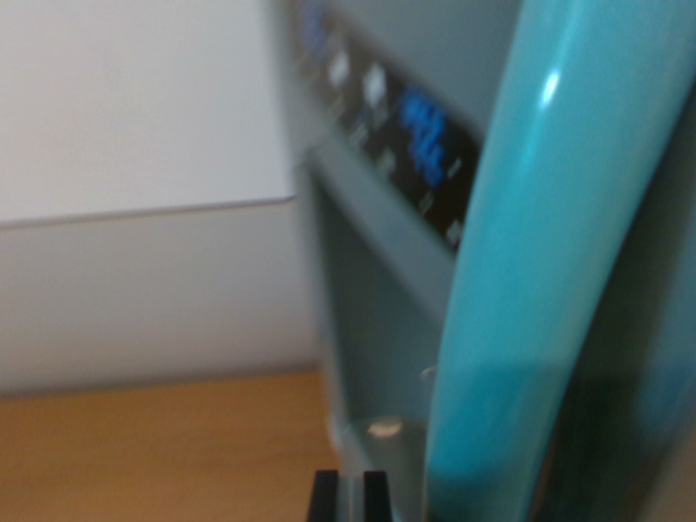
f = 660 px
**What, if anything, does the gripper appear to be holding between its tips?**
Nothing appears to be held.

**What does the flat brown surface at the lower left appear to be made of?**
Wood, or a wood-like material.

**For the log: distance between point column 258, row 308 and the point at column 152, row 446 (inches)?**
Straight line: 5.5 inches.

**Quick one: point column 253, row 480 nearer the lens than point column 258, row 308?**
Yes.

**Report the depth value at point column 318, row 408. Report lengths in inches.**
Somewhere near 21.4 inches.

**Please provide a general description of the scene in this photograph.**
The photograph is a slightly blurred close view of a grey-blue appliance resembling a refrigerator, with a glossy teal handle-like bar running along its front. Beside the bar are a dark panel with blue and white markings and a recessed compartment below it. A pale wall and a brown surface are visible on the left, and two dark gripper tips appear at the bottom edge.

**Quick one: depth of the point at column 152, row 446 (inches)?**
Close to 21.0 inches.

